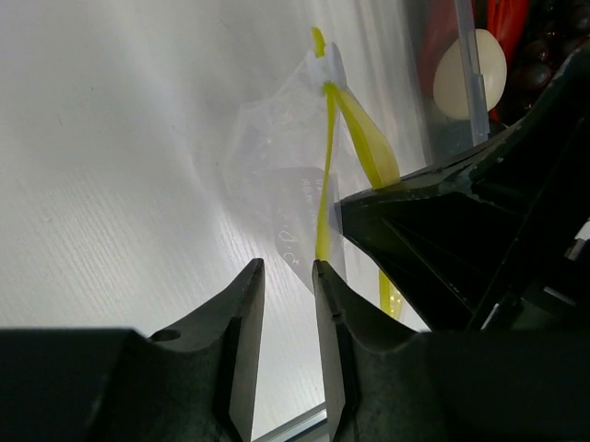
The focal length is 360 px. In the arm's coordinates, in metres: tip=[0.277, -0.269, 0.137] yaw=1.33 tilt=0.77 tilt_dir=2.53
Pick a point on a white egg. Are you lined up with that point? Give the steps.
White egg: pixel (449, 78)
Where the gripper would land if lowered straight down: (236, 224)
Offset right in the image ≈ 0.145 m
Offset up in the image ≈ 0.107 m
Image right, in the arm's axes = (cos(yaw), sin(yaw)) = (cos(1.33), sin(1.33)) = (0.238, 0.971)
Image up, in the arm's axes = (-sin(yaw), cos(yaw)) = (-0.971, 0.238)
Move = offset right · image right + offset up · image up = 0.145 · (0.238, 0.971) + 0.107 · (-0.971, 0.238) = (-0.069, 0.166) m
Target = tip + move = (0.277, -0.269) + (-0.069, 0.166) = (0.208, -0.103) m
Length of the move = √((-0.069)² + 0.166²) = 0.180 m
Lined up (within 0.02 m)? 0.180 ≥ 0.02, so no
